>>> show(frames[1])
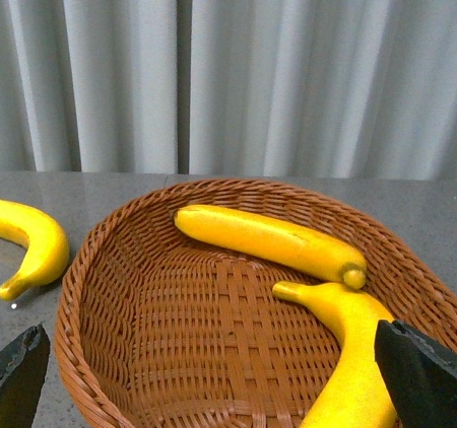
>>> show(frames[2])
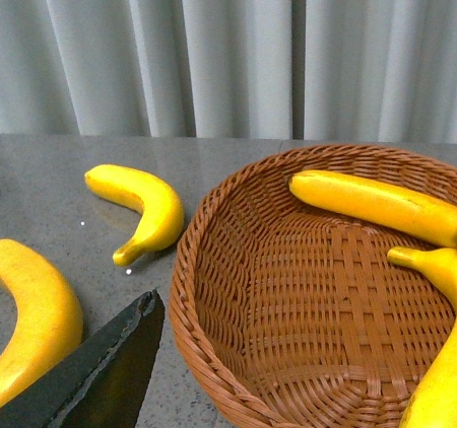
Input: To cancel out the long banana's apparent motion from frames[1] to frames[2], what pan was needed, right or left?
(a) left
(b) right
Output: b
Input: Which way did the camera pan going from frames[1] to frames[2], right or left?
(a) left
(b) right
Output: a
